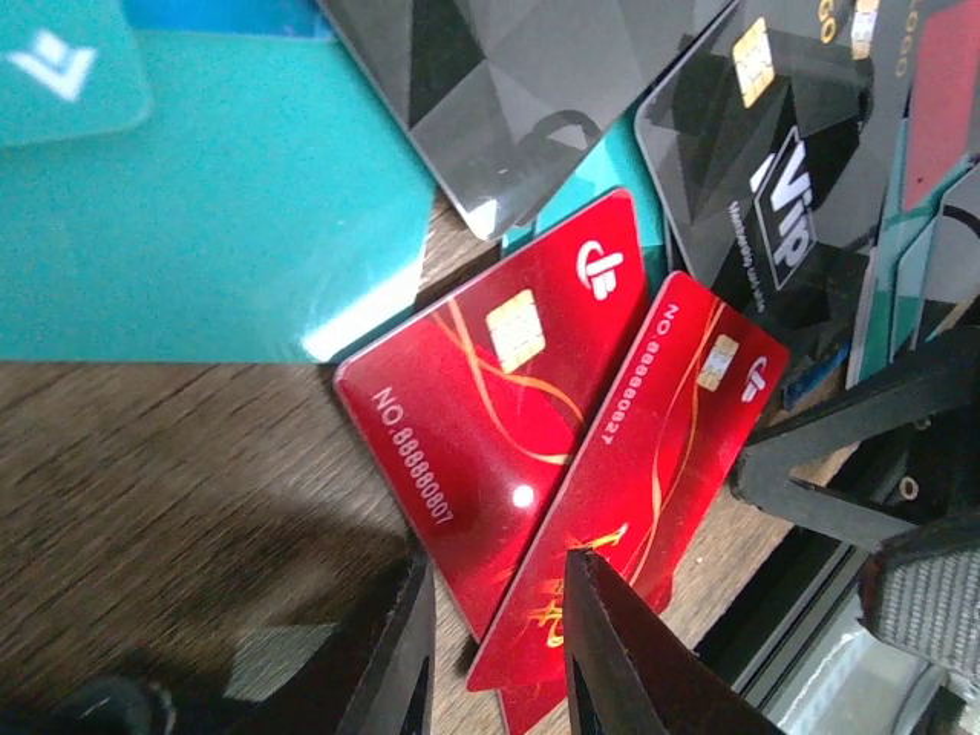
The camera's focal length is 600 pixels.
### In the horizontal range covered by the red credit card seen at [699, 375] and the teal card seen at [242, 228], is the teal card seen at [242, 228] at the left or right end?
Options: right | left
left

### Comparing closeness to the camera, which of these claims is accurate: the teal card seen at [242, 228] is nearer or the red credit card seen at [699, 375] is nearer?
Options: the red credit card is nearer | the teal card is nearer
the teal card is nearer

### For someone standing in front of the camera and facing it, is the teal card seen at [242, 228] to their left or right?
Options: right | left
right

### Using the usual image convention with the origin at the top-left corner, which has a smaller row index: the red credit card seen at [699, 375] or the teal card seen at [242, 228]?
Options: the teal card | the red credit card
the teal card

